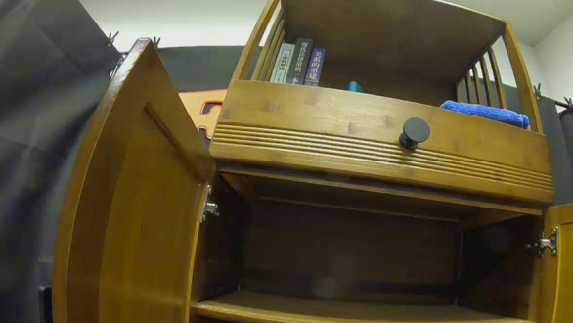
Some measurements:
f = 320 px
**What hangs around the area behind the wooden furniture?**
Dark grey or black curtains hang behind and beside the furniture.

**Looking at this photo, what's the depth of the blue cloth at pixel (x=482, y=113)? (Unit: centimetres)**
45.8

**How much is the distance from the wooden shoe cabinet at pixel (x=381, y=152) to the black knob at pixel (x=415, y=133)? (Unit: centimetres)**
5.5

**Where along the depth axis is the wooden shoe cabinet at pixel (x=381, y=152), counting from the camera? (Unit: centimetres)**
41.5

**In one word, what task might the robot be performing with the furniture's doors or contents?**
Organizing

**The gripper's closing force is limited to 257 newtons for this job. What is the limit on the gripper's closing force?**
257 newtons

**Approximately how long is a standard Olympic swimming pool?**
A standard Olympic swimming pool is 50 metres long.

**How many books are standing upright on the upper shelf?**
There are three books standing upright on the upper shelf.

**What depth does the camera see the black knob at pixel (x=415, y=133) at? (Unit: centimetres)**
38.5

